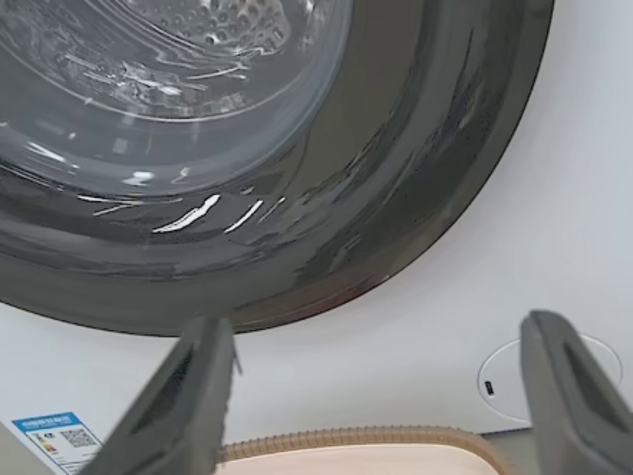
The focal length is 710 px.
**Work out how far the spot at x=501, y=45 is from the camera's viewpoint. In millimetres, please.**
318 millimetres

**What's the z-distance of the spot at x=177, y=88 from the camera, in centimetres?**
43.1 centimetres

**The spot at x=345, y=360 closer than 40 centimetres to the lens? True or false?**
false

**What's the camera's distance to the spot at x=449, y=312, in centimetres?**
47.3 centimetres

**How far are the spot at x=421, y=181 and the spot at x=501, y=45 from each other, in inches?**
3.4 inches

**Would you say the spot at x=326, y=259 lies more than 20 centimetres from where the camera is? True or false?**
true

